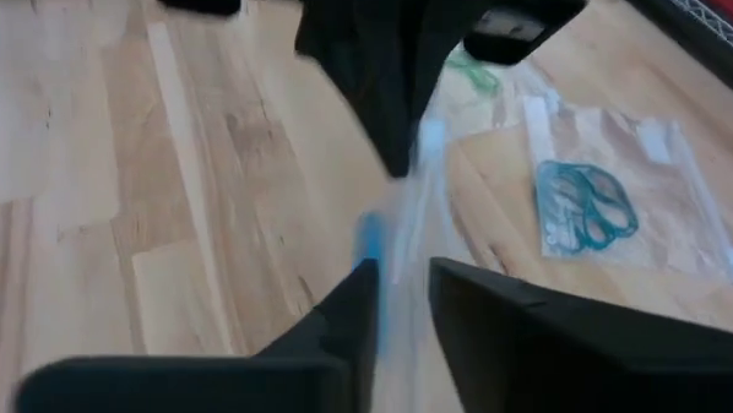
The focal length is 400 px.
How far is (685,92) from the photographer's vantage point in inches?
15.83

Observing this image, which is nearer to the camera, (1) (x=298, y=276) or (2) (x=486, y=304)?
(2) (x=486, y=304)

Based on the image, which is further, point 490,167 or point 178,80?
point 178,80

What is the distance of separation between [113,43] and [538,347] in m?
0.445

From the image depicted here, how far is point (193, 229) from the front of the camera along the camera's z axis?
0.281m

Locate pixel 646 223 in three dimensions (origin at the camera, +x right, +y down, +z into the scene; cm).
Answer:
(22.4, 1.4, 31.5)

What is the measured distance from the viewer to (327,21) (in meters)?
0.157

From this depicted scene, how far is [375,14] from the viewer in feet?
0.467

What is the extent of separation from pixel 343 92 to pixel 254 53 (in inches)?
9.91

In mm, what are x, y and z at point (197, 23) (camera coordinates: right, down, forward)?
(-169, -183, 394)

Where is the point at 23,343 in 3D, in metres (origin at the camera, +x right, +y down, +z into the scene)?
(-0.205, 0.082, 0.235)

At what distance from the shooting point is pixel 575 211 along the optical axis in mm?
314

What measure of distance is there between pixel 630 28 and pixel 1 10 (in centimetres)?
66.2

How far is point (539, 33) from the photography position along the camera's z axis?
0.658 ft

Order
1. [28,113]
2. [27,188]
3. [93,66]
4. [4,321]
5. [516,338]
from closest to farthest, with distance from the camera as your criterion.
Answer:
[516,338] < [4,321] < [27,188] < [28,113] < [93,66]

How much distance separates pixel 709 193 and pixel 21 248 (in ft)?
1.745

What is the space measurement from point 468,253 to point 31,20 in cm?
46.0

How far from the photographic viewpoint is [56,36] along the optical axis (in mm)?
370

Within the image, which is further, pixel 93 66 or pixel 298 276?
pixel 93 66

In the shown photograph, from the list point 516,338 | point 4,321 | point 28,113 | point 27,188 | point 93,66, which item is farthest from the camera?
point 93,66

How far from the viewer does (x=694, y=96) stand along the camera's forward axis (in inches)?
15.74

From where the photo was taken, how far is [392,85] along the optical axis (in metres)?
0.144

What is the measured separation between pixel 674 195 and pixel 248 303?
35.2 cm
